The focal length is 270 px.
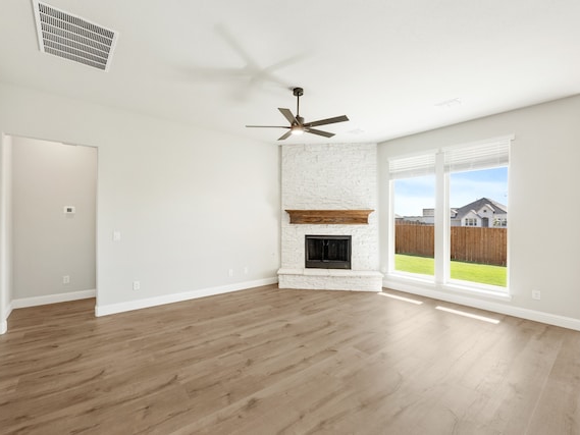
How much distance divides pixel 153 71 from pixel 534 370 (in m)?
4.82

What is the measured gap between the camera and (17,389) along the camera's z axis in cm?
208

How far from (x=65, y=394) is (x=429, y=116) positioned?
541cm

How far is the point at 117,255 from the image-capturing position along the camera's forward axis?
383 cm

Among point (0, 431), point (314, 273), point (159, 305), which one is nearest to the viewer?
point (0, 431)

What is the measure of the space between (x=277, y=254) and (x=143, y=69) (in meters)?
4.05

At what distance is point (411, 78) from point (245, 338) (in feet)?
11.6

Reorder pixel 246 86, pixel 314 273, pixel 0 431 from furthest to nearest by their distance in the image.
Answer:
pixel 314 273 → pixel 246 86 → pixel 0 431

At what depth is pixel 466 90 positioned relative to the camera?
336cm

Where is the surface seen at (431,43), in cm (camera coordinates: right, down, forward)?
(126, -156, 244)

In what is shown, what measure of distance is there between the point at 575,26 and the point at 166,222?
5077 mm

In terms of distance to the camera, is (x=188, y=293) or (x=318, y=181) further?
(x=318, y=181)

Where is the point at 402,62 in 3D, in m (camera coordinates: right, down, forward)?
(1.13, -1.57, 2.75)

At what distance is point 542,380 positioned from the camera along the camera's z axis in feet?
7.92

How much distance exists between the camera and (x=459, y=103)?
3746mm

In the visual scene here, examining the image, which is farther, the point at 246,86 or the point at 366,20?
the point at 246,86

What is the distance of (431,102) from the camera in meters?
3.72

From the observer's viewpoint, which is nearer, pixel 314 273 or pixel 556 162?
pixel 556 162

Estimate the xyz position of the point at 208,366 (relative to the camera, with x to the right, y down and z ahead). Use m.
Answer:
(-0.79, 1.42, 2.51)

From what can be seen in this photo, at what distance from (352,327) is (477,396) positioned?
57.7 inches

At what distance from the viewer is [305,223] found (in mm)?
5726

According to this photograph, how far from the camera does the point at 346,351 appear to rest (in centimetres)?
282

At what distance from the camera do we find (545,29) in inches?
89.9
